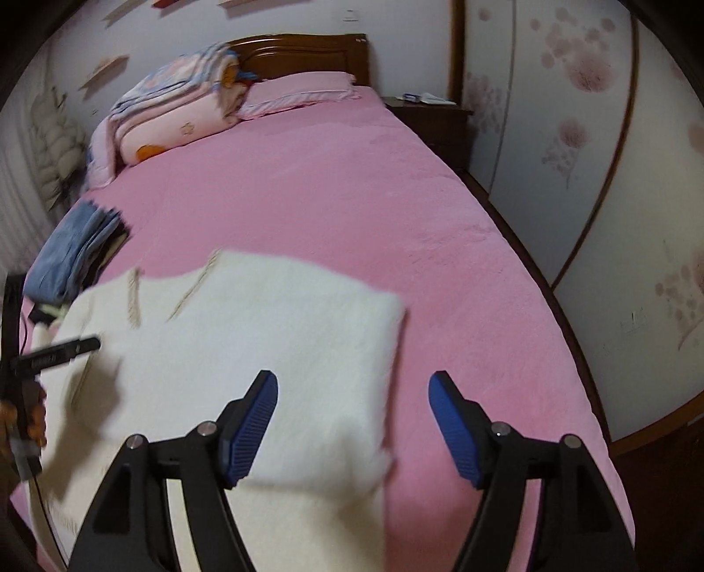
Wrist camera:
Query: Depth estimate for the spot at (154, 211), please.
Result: Roughly 18.8 in from the viewpoint.
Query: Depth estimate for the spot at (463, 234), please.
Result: Roughly 12.9 in from the viewpoint.
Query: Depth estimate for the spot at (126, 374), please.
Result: Roughly 8.3 in from the viewpoint.
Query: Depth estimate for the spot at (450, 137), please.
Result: Roughly 48.3 in from the viewpoint.
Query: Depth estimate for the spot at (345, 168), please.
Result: Roughly 19.0 in from the viewpoint.
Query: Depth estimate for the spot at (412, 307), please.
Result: Roughly 10.1 in from the viewpoint.
